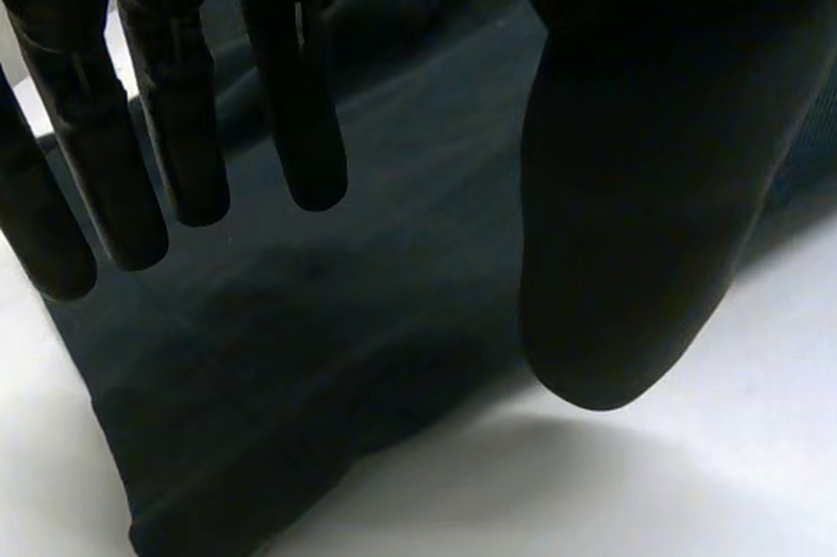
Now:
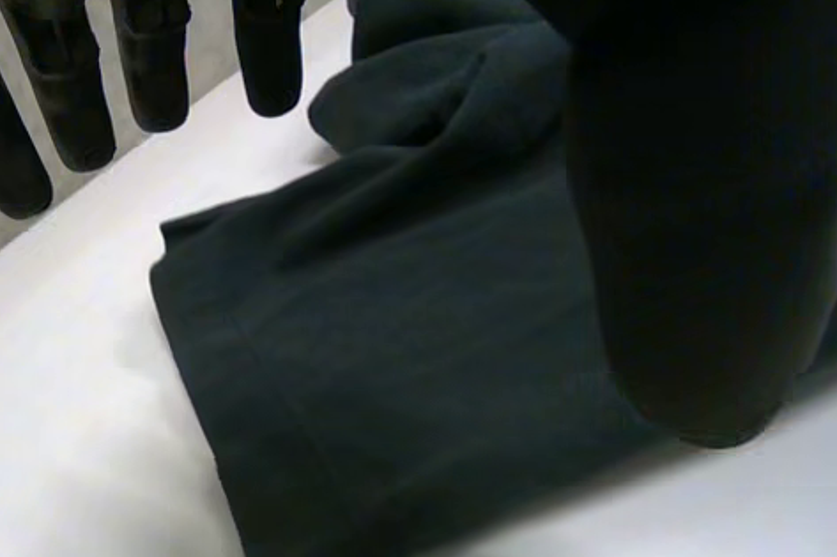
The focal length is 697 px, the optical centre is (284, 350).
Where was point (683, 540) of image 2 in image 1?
[684, 394]
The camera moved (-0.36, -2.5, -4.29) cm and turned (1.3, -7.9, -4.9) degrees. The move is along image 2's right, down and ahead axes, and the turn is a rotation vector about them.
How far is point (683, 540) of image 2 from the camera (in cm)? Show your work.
In image 1: (684, 394)
Lens distortion: small
With the camera's turn undone = (684, 394) rotated by (-1.3, 7.9, 4.9) degrees = (818, 457)
Shift in x = 818 - 683 = 135 px
Pixels from centre = 818 - 284 = 534 px
Depth = (focal length × move right - pixels from centre × move ahead) / shift = (697 × (-0.36) - 534 × (-4.29)) / 135 = (-250.92 - (-2290.86)) / 135 = 2039.94 / 135 = 15.1 cm
